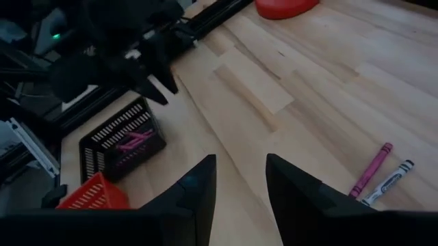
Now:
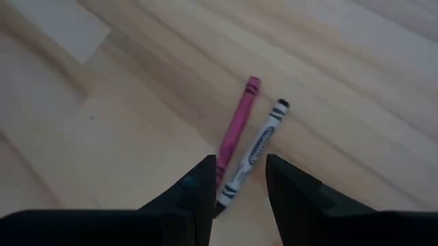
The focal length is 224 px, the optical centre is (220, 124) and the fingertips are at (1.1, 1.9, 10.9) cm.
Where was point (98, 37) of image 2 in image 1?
[285, 102]
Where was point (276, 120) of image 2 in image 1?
[403, 171]
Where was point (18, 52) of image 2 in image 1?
[236, 100]
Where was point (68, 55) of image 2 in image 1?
[265, 108]
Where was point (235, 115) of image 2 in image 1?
[372, 161]
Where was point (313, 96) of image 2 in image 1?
[434, 164]
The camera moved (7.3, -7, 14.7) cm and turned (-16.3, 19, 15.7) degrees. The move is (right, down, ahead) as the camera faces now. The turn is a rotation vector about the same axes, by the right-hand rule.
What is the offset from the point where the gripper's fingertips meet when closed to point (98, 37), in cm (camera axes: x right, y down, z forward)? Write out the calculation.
Same point in image 1: (285, 102)
Lens distortion: small
Corrected for the turn = (285, 102) rotated by (16.3, -19, -15.7) degrees = (194, 29)
Disparity in x = 194 − 98 = 96 px
Pixels from centre = 194 − 220 = -26 px
Depth = (focal length × move right − pixels from centre × move ahead) / disparity = (224 × 7.3 − (-26) × 14.7) / 96 = (1635.2 − (-382.2)) / 96 = 2017.4 / 96 = 21.0 cm
Right of the camera = (x − centre x) × depth / focal length = (98 − 220) × 21.0 / 224 = -11.4 cm
Down from the camera = (y − centre y) × depth / focal length = (37 − 124) × 21.0 / 224 = -8.2 cm
Offset = (right, down, depth) − fingertips = (-11.4, -8.2, 21.0) − (1.1, 1.9, 10.9) = (-12.5, -10.1, 10.1) cm
Between the fingers? no
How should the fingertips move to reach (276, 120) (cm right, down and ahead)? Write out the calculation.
Same point in image 1: (403, 171)
Lens distortion: small
Corrected for the turn = (403, 171) rotated by (16.3, -19, -15.7) degrees = (301, 71)
Disparity in y = 71 − 120 = -49 px
Pixels from centre = 71 − 124 = -53 px
Depth = (focal length × move down − pixels from centre × move ahead) / disparity = (224 × (-7) − (-53) × 14.7) / (-49) = (-1568 − (-779.1)) / (-49) = -788.9 / (-49) = 16.1 cm
Right of the camera = (x − centre x) × depth / focal length = (276 − 220) × 16.1 / 224 = 4.0 cm
Down from the camera = (y − centre y) × depth / focal length = (120 − 124) × 16.1 / 224 = -0.3 cm
Offset = (right, down, depth) − fingertips = (4.0, -0.3, 16.1) − (1.1, 1.9, 10.9) = (2.9, -2.2, 5.2) cm
Between the fingers? no
